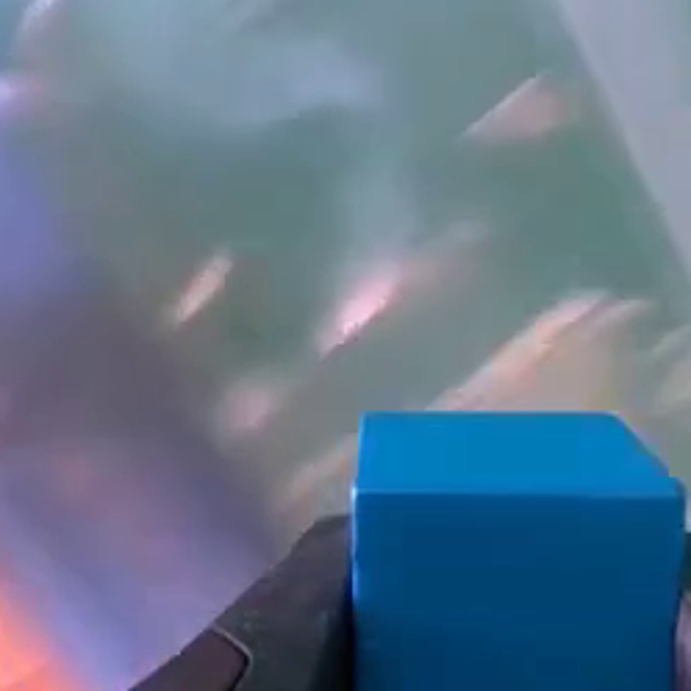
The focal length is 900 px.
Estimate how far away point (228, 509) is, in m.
0.229
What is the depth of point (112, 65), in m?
0.204
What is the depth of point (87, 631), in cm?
23.0
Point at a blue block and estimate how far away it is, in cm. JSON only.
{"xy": [517, 506], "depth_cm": 7.9}
